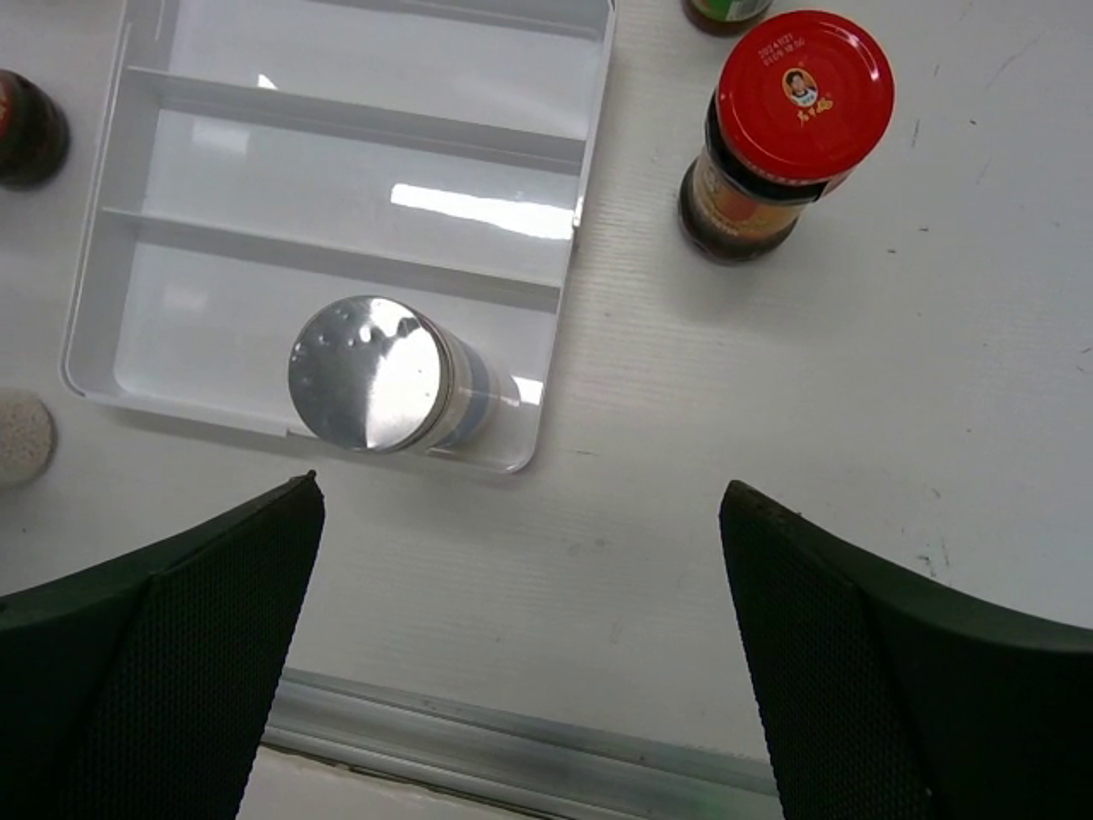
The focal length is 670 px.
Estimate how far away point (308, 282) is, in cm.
39.4
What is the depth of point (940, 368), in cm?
37.4
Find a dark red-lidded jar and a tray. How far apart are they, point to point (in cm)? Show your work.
Dark red-lidded jar: pixel (31, 120), depth ≈ 38.4 cm
Tray: pixel (304, 154), depth ≈ 39.5 cm
Difference across the image ≈ 15.6 cm
Depth difference = 39.5 - 38.4 = 1.1 cm
Distance = √(difference across the image² + depth difference²) = √(15.6² + 1.1²) = 15.6 cm
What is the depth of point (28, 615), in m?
0.07
